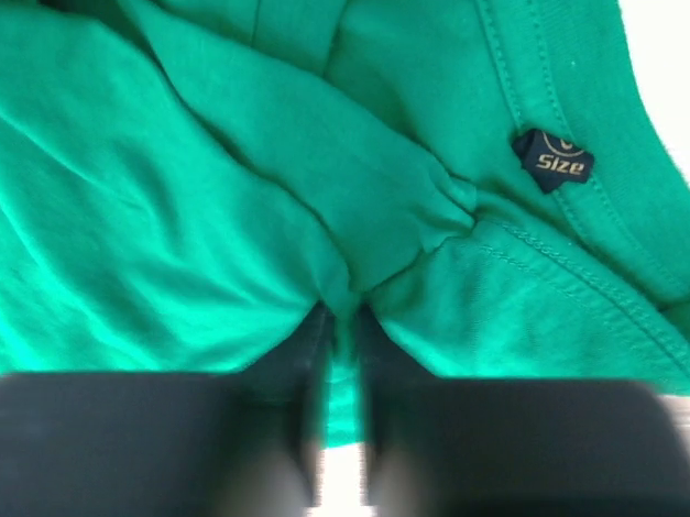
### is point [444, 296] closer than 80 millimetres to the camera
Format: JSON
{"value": false}

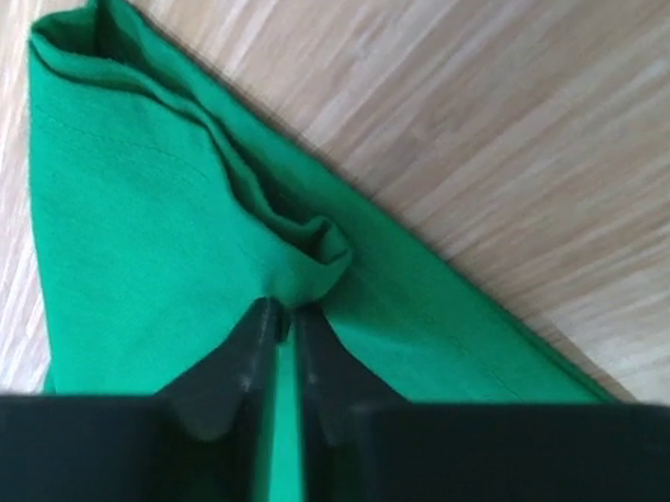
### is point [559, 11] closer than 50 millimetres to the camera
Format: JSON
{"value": false}

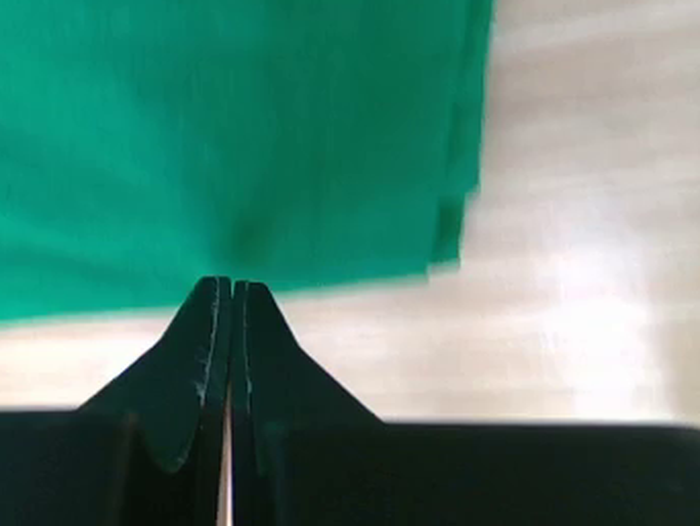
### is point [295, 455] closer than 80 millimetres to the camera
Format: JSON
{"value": true}

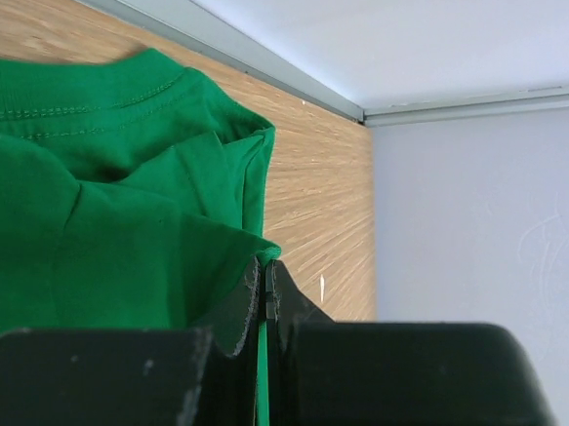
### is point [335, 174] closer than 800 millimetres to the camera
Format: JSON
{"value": true}

